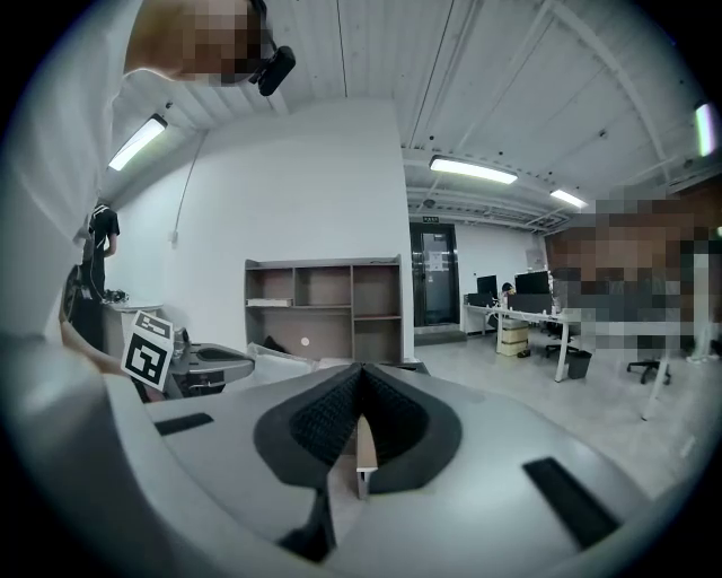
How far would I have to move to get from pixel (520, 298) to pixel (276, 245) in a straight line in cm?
They're about 304.1 centimeters apart.
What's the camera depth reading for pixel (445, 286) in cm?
Somewhere near 382.6 centimeters.
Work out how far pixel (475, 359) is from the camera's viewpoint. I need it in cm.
Maybe 241.1 centimeters.
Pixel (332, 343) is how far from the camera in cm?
99.4 centimeters.
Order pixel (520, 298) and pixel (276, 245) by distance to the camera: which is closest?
Pixel (276, 245) is in front.
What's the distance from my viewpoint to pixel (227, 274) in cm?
It's about 101.0 centimeters away.
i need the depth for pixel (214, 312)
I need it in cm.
The depth is 99.4 centimeters.
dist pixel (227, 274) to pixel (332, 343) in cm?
roughly 88.2 centimeters
